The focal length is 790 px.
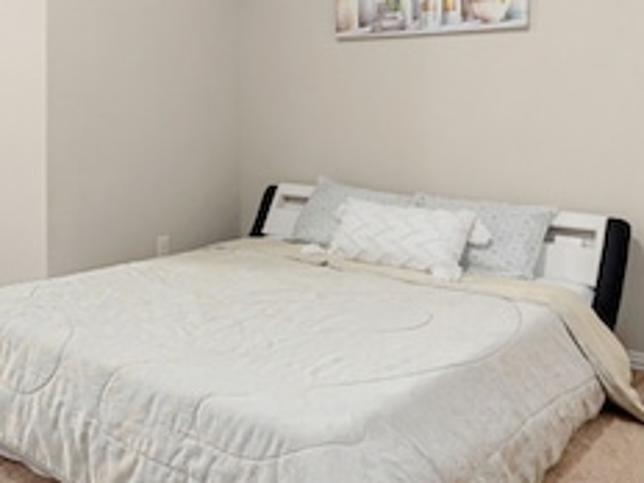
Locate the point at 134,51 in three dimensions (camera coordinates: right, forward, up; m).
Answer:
(-0.92, 3.75, 0.94)

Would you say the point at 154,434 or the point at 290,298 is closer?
the point at 154,434

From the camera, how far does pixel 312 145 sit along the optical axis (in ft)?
14.0

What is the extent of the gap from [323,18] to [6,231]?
1958 millimetres

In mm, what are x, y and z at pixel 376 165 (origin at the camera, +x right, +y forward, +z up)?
(242, 4102, 392)

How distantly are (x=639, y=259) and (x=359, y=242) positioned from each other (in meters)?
1.07

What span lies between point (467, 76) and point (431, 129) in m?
0.30

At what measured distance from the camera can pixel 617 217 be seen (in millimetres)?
3566

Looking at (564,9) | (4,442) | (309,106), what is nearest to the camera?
(4,442)

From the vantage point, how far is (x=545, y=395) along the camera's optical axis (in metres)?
2.60

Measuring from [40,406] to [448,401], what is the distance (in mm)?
1056

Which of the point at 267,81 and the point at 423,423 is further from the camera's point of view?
the point at 267,81

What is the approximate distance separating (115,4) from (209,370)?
2.22m

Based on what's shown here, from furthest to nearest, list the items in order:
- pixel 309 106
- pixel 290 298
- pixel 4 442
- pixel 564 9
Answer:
1. pixel 309 106
2. pixel 564 9
3. pixel 290 298
4. pixel 4 442

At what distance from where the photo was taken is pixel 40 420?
214cm

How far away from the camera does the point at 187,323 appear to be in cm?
246

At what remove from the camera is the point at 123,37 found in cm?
367

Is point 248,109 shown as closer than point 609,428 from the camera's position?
No

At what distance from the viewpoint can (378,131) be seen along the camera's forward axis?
4068 mm

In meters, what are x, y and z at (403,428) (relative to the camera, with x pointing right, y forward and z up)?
(0.16, 1.94, -0.40)

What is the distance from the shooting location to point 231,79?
442cm

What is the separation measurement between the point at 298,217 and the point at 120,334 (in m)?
1.82

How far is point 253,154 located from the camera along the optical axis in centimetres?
449
